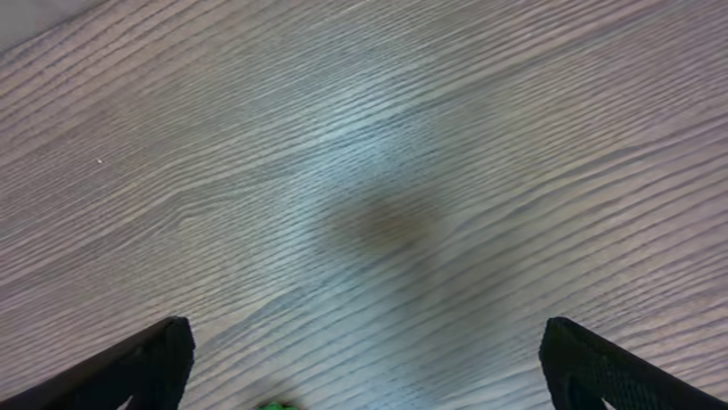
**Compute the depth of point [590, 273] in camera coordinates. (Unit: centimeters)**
Depth: 26.5 cm.

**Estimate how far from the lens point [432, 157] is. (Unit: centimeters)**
26.7 cm.

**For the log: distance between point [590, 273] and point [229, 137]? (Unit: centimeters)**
Roughly 28.3 cm in a straight line.

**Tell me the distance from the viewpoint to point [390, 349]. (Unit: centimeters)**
The depth is 27.6 cm.

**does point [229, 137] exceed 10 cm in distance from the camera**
yes

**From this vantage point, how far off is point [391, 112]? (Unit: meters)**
Somewhere near 0.267 m.

